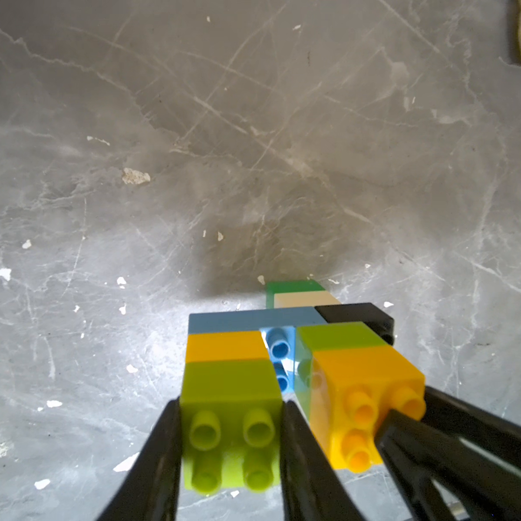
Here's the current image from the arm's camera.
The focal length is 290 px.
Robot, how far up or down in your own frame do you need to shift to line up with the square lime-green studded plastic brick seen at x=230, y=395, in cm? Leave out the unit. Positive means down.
-1.4

